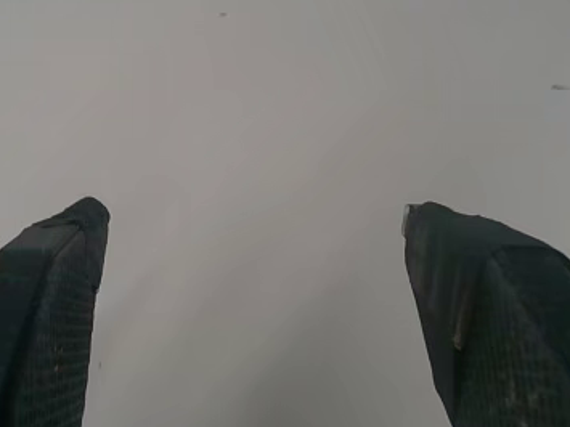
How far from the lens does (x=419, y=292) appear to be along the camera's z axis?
99 millimetres

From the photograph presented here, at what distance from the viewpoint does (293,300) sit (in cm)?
15.6

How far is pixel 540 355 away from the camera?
2.68 inches

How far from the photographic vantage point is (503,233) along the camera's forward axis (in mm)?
85

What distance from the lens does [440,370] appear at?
0.093 metres

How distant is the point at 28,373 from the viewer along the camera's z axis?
0.062 metres

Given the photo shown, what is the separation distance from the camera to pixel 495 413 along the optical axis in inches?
3.06

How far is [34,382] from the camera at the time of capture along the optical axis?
64mm
